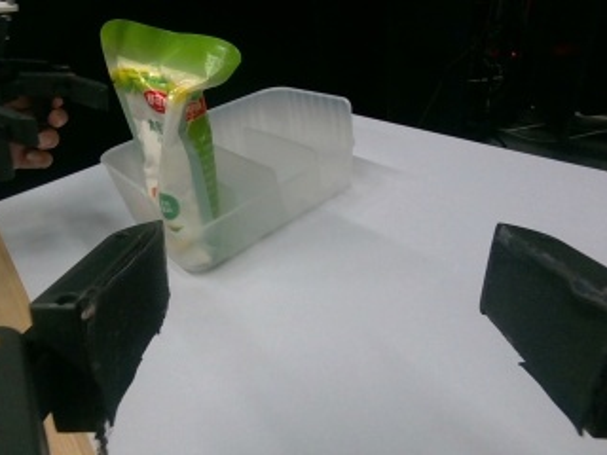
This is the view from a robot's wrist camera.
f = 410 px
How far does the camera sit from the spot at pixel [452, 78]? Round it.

Approx. 157 cm

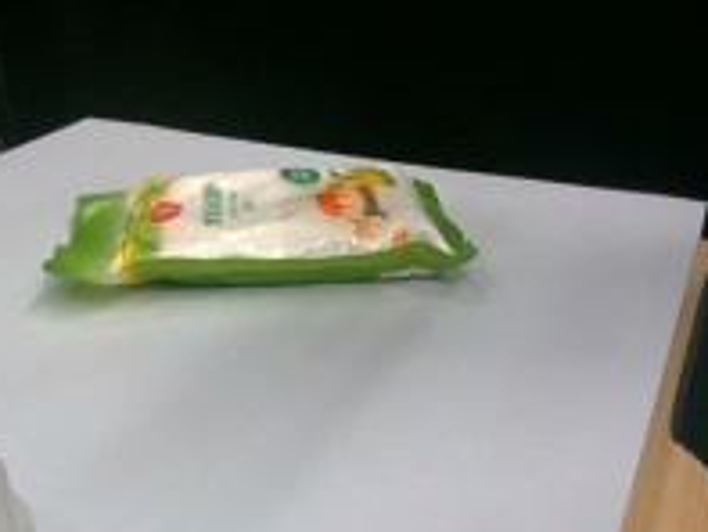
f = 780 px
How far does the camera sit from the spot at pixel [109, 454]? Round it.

Approx. 29 cm

